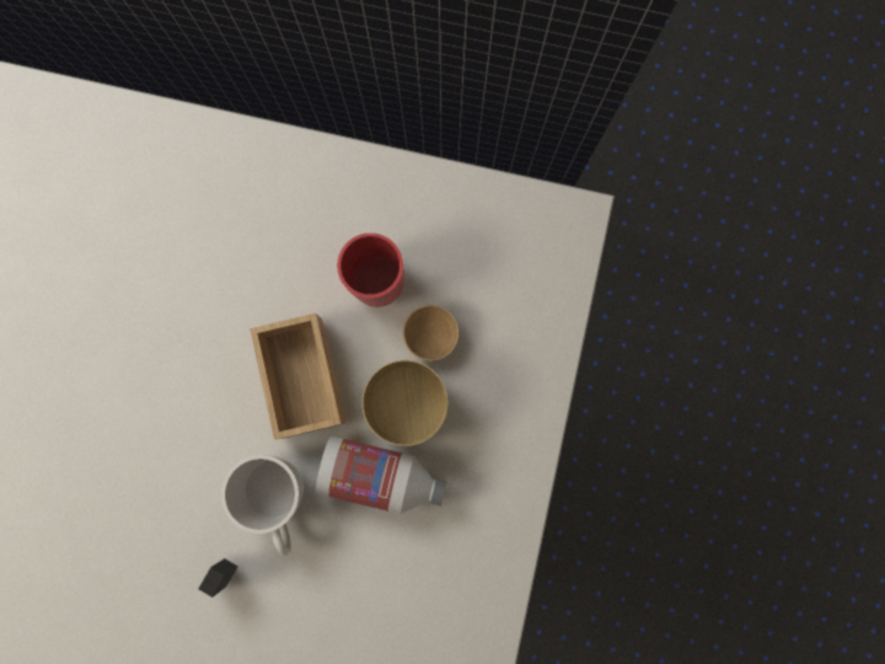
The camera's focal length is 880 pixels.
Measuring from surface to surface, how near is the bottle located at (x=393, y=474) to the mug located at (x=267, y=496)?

0.016 m

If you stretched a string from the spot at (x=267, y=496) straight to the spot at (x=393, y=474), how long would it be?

0.171 m

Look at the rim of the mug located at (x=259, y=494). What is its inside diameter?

0.078 m

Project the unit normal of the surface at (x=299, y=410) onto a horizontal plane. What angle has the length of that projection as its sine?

0°

